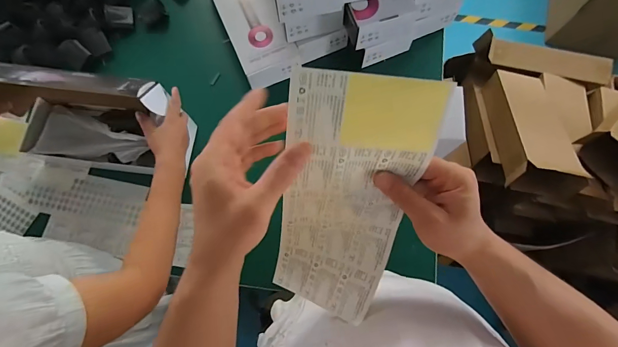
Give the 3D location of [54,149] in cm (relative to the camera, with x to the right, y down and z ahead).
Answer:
(-56.6, -5.4, 74.2)

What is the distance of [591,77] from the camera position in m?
1.088

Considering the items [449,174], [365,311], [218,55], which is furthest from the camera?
[218,55]

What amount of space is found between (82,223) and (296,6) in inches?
27.48

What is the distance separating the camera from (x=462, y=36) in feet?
6.009

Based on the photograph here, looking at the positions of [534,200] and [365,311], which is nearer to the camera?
[365,311]

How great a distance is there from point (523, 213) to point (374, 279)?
92.8 cm

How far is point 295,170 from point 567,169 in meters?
0.845

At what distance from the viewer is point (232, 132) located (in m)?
0.283

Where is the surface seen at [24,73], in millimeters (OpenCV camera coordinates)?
(-527, -185, 617)

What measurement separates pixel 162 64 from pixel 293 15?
15.79 inches

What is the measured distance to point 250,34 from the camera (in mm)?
808

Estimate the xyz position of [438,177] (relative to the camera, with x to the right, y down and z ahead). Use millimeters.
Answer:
(117, 4, 303)

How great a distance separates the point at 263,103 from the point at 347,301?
0.780 ft

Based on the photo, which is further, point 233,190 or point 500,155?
point 500,155

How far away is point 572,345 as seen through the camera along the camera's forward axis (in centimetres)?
32.1

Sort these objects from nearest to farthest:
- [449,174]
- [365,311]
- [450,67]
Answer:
1. [449,174]
2. [365,311]
3. [450,67]

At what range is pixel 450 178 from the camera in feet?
0.976

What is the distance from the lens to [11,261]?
41.9 centimetres

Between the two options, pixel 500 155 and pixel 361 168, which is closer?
pixel 361 168

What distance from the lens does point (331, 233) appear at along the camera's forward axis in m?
0.392

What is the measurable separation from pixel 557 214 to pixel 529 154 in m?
0.331

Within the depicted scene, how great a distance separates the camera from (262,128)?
33.4 centimetres
